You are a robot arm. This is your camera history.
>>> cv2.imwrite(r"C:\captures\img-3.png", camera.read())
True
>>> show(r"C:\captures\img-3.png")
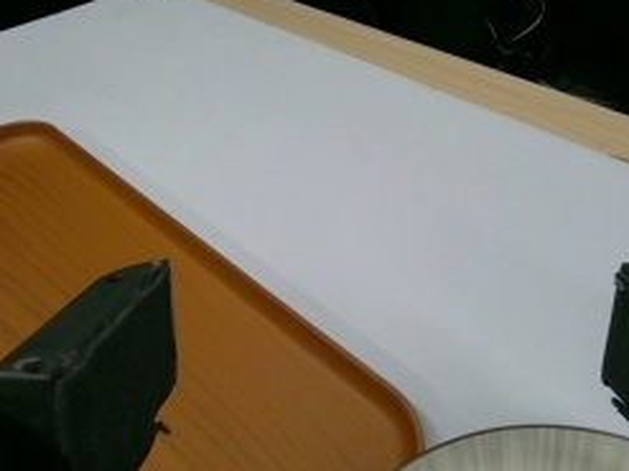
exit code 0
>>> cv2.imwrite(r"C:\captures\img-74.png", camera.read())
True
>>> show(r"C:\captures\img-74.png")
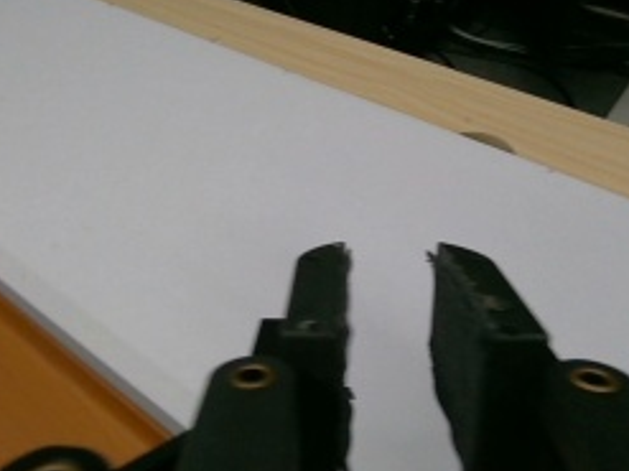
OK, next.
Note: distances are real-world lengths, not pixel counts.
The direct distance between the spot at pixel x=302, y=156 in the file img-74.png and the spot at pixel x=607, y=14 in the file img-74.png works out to 69.3 in.
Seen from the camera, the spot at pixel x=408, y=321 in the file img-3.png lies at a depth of 10.7 in.
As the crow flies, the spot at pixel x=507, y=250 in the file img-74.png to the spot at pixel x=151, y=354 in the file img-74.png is 7.1 in.
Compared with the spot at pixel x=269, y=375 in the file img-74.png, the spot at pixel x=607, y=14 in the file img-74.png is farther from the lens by 64.0 in.
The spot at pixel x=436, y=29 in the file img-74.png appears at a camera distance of 64.2 in.
